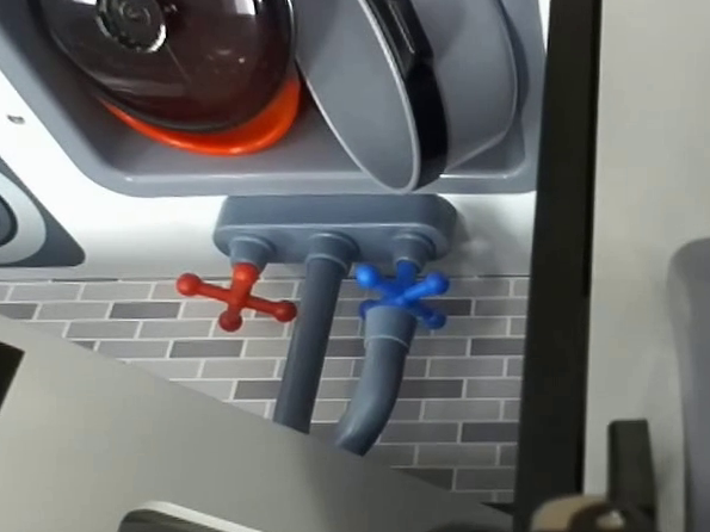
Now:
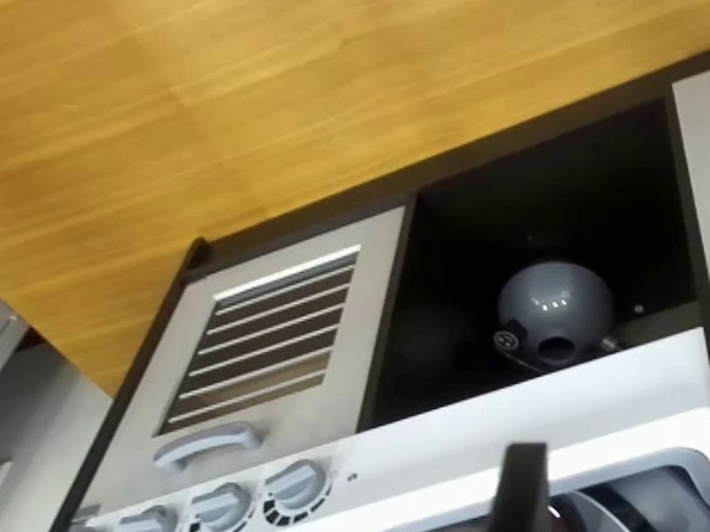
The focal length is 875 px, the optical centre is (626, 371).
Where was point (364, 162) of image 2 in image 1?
out of view
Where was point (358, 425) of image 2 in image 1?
out of view
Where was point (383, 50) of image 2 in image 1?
out of view
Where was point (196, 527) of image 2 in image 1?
out of view
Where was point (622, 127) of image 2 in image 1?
out of view
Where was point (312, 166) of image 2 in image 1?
out of view
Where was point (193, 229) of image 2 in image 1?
out of view
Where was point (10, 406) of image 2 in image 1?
out of view
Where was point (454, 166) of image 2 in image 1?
out of view
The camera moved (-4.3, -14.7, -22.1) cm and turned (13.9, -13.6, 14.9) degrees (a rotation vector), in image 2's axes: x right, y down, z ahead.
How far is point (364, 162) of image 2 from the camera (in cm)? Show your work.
Match in image 1: out of view, so can't triangulate
Depth ≈ 98.8 cm
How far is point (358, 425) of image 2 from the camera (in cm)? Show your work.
Match in image 1: out of view, so can't triangulate
Depth ≈ 71.1 cm
